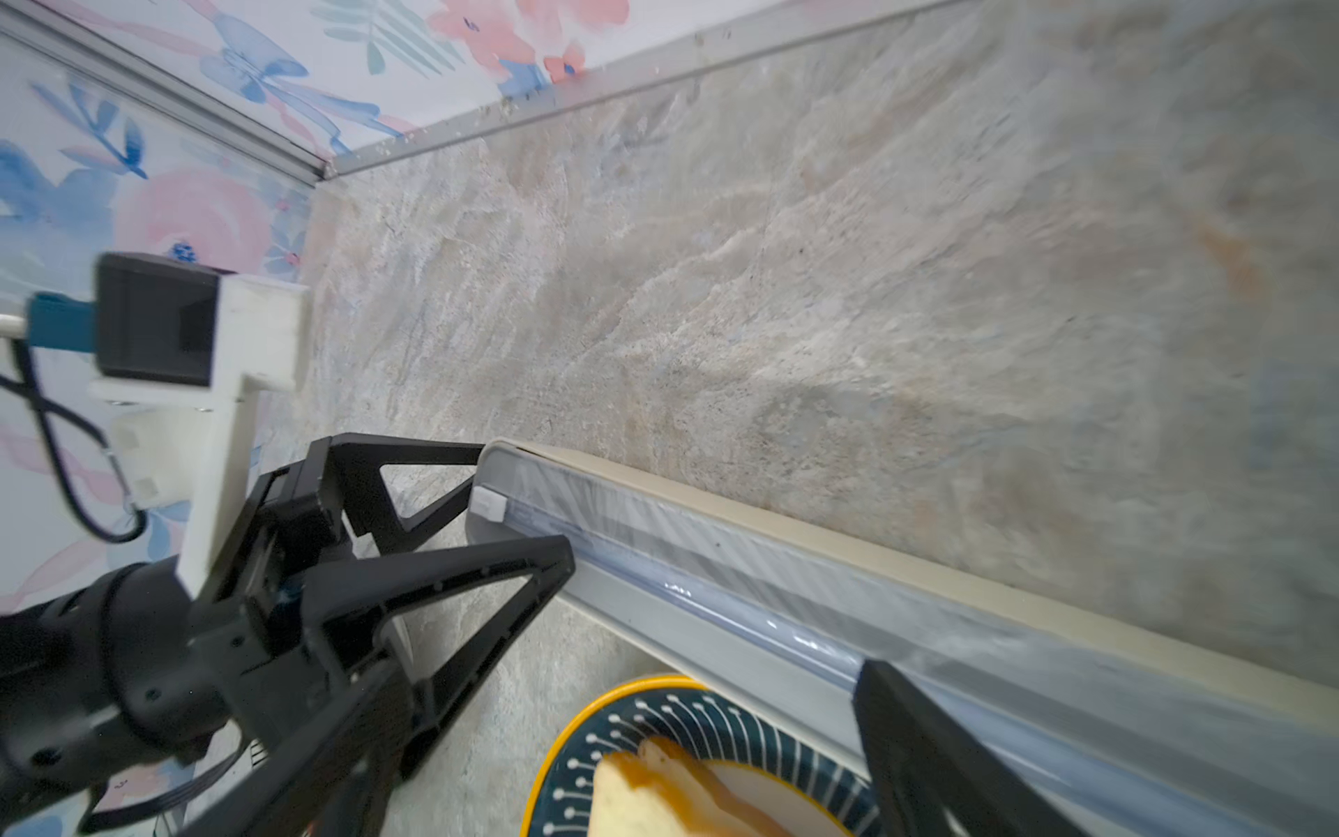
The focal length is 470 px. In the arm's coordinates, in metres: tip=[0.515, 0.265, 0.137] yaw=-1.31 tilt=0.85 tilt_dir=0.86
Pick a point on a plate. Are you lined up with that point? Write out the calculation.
Plate: at (778, 774)
Spot straight below the gripper: (747, 632)
Error right in the image ≈ -0.010 m, after correcting for the viewing angle (in raw pixels, the point is right of the landing spot)
Error up in the image ≈ -0.057 m
Image right, in the arm's axes = (cos(yaw), sin(yaw)) = (cos(-1.31), sin(-1.31)) = (0.258, -0.966)
Image up, in the arm's axes = (-sin(yaw), cos(yaw)) = (0.966, 0.258)
Move = error right * image right + error up * image up = -0.010 * (0.258, -0.966) + (-0.057) * (0.966, 0.258) = (-0.058, -0.005) m
Goal = tip + move = (0.515, 0.265) + (-0.058, -0.005) = (0.457, 0.260) m
Length of the move = sqrt((-0.058)^2 + (-0.005)^2) = 0.058 m
Lined up (within 0.02 m)? 0.058 >= 0.02, so no
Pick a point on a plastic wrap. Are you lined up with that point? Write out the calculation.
Plastic wrap: at (1174, 759)
Spot straight below the gripper: (747, 632)
Error right in the image ≈ 0.088 m
Error up in the image ≈ -0.012 m
Image right, in the arm's axes = (cos(yaw), sin(yaw)) = (cos(-1.31), sin(-1.31)) = (0.258, -0.966)
Image up, in the arm's axes = (-sin(yaw), cos(yaw)) = (0.966, 0.258)
Move = error right * image right + error up * image up = 0.088 * (0.258, -0.966) + (-0.012) * (0.966, 0.258) = (0.011, -0.088) m
Goal = tip + move = (0.515, 0.265) + (0.011, -0.088) = (0.526, 0.177) m
Length of the move = sqrt(0.011^2 + (-0.088)^2) = 0.089 m
Lined up (within 0.02 m)? 0.089 >= 0.02, so no
